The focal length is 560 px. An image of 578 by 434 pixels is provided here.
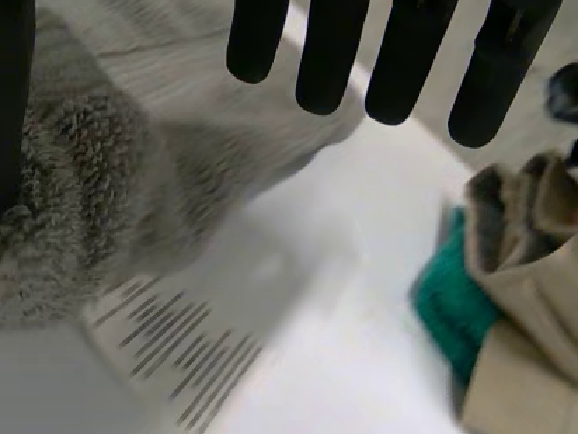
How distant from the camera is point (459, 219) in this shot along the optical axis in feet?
1.165

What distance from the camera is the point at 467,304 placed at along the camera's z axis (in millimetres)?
220

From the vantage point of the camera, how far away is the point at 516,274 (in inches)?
7.52

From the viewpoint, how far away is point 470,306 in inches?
8.63

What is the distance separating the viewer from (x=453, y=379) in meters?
0.222

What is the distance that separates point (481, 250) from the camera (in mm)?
245

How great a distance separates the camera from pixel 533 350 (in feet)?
0.667

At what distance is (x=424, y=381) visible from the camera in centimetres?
21.0

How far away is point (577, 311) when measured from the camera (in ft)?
0.602
